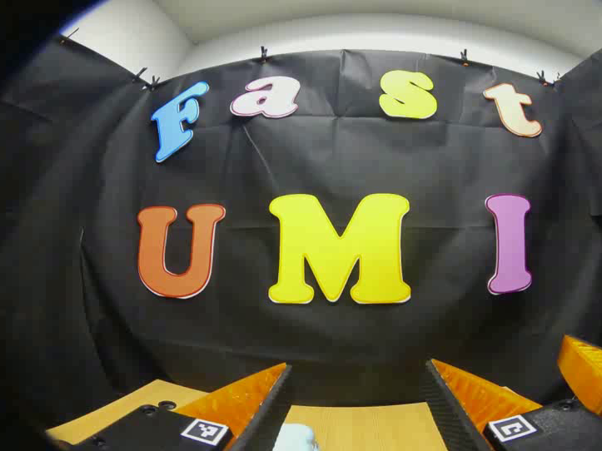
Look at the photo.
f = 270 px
What's the camera's distance to the spot at pixel <325, 198>? approx. 24.1 inches
Is the spot at pixel <448, 403> or the spot at pixel <296, 172> the nearer one? the spot at pixel <448, 403>
Any idea how far the spot at pixel <272, 68> is from the spot at pixel <231, 359>? approx. 38.1 inches
Could you check which is nearer to the camera, the spot at pixel <231, 359> or the spot at pixel <272, 68>? the spot at pixel <231, 359>
